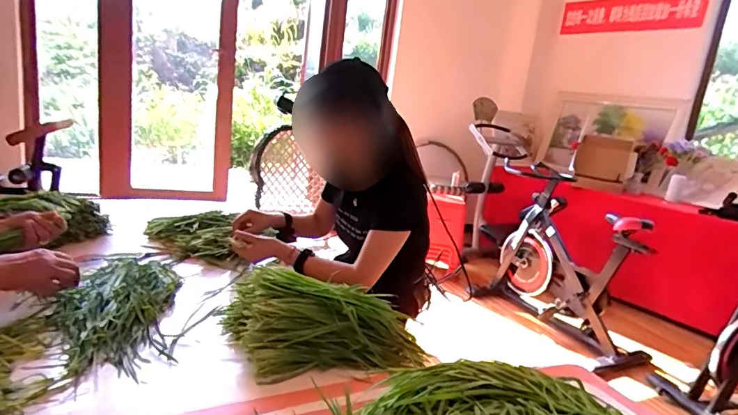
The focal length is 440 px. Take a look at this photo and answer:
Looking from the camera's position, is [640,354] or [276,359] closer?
[276,359]

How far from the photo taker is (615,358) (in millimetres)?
2186

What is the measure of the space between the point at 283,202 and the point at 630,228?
173.3cm

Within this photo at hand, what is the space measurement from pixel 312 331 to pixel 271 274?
122 millimetres

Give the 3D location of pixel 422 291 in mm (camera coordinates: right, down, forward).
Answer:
(157, 244, 1291)

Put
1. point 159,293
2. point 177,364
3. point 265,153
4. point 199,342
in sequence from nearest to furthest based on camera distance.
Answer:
1. point 177,364
2. point 199,342
3. point 159,293
4. point 265,153

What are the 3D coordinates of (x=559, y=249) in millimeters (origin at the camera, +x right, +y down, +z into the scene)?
(1100, 243, 2564)

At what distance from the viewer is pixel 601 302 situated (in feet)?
7.709

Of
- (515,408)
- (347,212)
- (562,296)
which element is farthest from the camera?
(562,296)

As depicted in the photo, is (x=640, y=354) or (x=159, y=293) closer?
(x=159, y=293)

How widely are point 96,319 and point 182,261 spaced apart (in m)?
0.329

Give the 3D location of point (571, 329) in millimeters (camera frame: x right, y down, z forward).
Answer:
(1120, 676, 2458)

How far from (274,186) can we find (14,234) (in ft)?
4.732

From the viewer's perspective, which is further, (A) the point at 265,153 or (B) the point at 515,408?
(A) the point at 265,153

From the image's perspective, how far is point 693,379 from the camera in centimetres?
203.1

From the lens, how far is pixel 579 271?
2429mm

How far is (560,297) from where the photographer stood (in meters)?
2.550

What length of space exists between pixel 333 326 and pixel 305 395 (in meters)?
0.121

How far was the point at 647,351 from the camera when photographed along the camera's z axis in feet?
7.559

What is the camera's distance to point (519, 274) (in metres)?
2.782

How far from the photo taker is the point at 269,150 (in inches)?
86.64

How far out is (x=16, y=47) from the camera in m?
2.196

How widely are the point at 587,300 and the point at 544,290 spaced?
30.1cm
